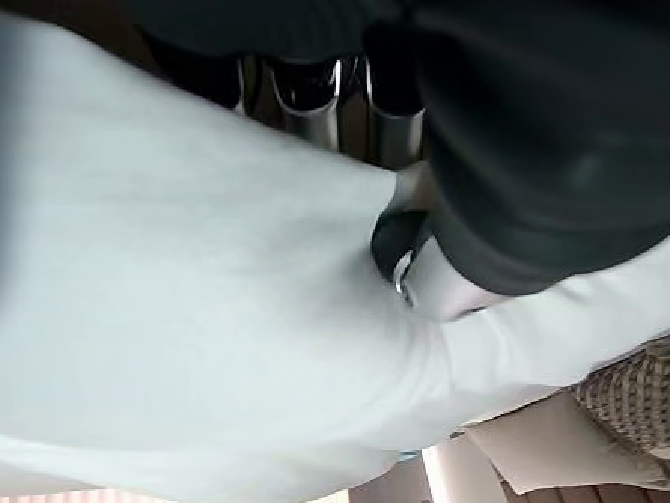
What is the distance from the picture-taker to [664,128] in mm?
115

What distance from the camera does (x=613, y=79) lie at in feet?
0.292

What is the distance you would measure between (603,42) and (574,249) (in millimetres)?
52

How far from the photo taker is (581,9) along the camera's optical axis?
0.070 metres

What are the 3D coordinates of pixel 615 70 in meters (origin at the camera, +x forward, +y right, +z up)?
(0.086, 0.047, 0.030)

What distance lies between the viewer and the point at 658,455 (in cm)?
103.4

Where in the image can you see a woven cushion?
(651, 393)

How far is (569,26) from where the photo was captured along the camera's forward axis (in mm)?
72

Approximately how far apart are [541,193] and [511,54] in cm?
2.9

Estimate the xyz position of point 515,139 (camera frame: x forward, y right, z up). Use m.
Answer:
(0.090, 0.033, 0.020)

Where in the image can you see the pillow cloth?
[176,306]

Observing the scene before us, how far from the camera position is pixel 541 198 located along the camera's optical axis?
97 mm

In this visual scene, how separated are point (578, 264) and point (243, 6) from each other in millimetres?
98

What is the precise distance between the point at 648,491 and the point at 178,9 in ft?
4.861

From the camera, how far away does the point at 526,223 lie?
0.106m

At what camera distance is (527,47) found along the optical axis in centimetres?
7.7
